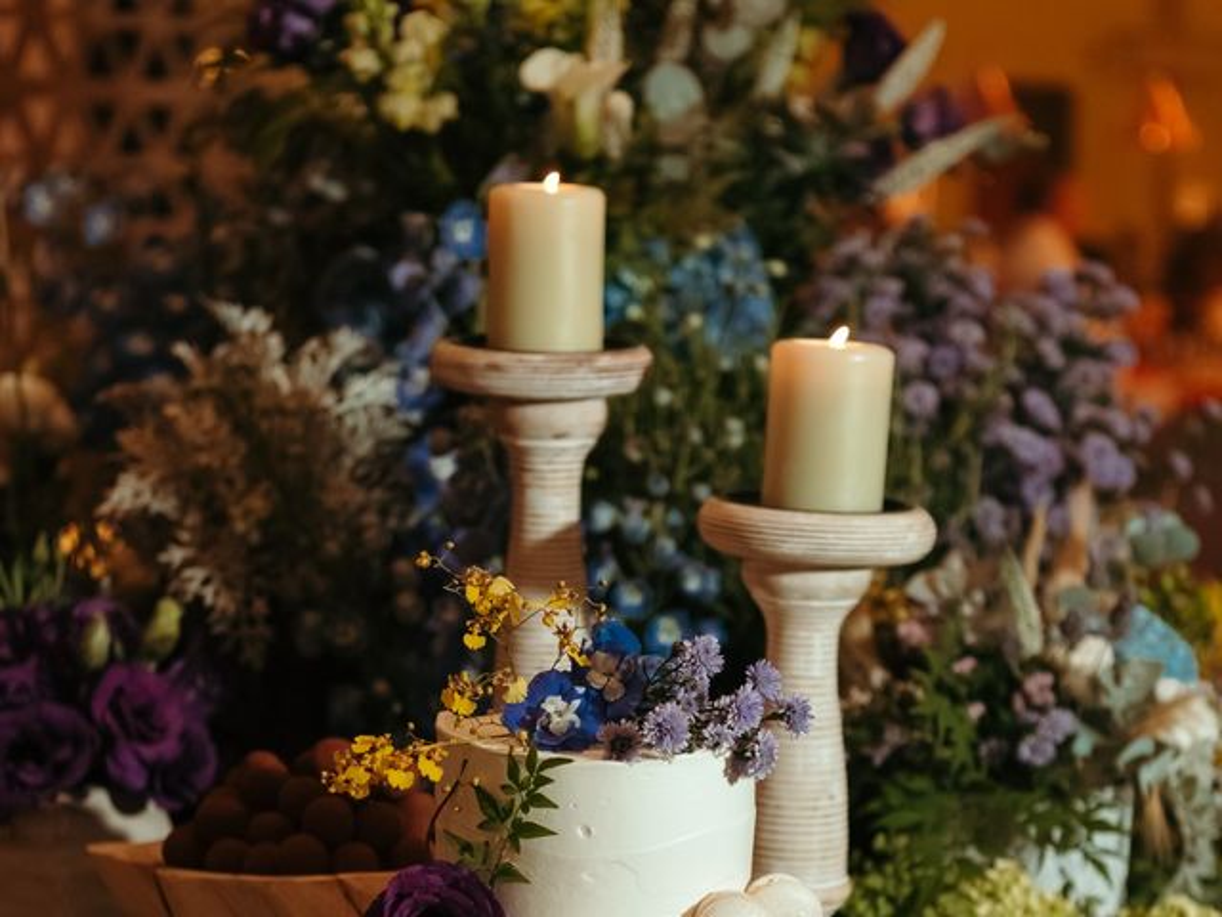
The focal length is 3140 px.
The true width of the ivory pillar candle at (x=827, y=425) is 7 centimetres.
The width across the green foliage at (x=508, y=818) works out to 5 centimetres.
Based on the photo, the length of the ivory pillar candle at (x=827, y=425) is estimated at 11 centimetres.
